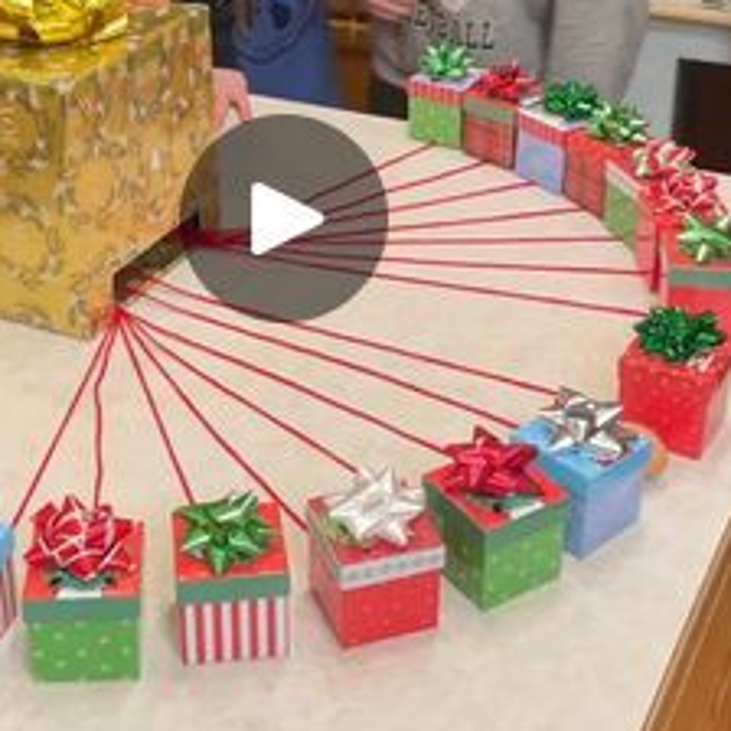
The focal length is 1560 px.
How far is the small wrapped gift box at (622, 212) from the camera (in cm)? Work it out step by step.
Endpoints: (626, 162), (620, 241)
True span ≈ 7.2 cm
Apparent span = √((626 − 620)² + (241 − 162)²) = 79 px
Distance = focal length × true span ÷ apparent span = 1560 × 7.2 ÷ 79 = 142.2 cm
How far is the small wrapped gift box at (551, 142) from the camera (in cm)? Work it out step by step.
Endpoints: (578, 84), (534, 185)
True span ≈ 10.8 cm
Apparent span = √((578 − 534)² + (185 − 84)²) = 110 px
Distance = focal length × true span ÷ apparent span = 1560 × 10.8 ÷ 110 = 153.2 cm
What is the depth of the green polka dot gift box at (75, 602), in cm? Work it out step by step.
Endpoints: (74, 497), (72, 684)
True span ≈ 11.2 cm
Apparent span = √((74 − 72)² + (684 − 497)²) = 187 px
Distance = focal length × true span ÷ apparent span = 1560 × 11.2 ÷ 187 = 93.4 cm
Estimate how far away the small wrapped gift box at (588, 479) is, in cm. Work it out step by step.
Endpoints: (562, 391), (625, 531)
True span ≈ 10.2 cm
Apparent span = √((625 − 562)² + (531 − 391)²) = 154 px
Distance = focal length × true span ÷ apparent span = 1560 × 10.2 ÷ 154 = 103.3 cm
